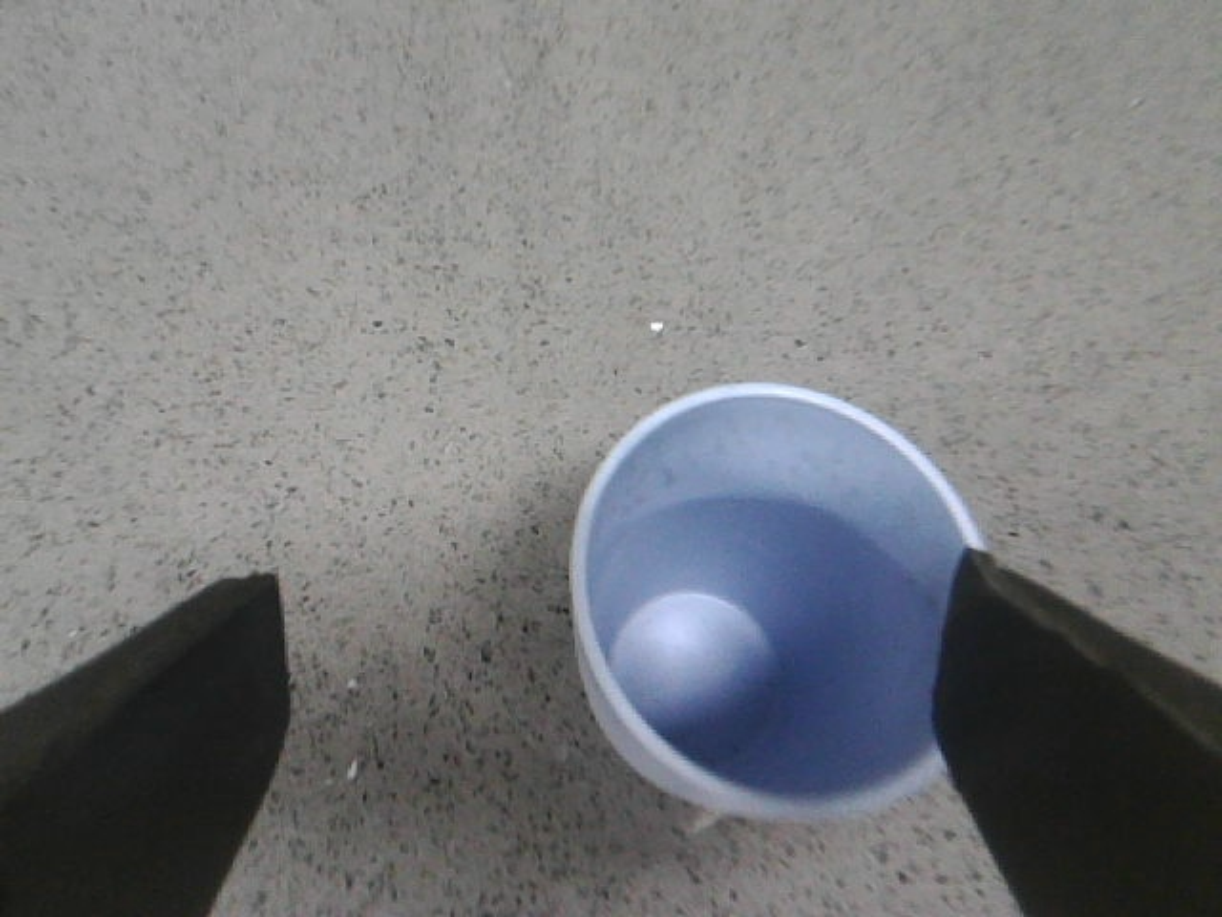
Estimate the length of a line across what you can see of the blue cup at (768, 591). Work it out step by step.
Actual size ≈ 8.2 cm
Endpoints: (728, 813), (806, 390)
Size in pixels = √((806 - 728)² + (813 - 390)²) = 430 px
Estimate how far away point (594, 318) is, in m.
0.32
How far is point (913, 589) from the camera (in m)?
0.20
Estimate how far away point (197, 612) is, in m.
0.09
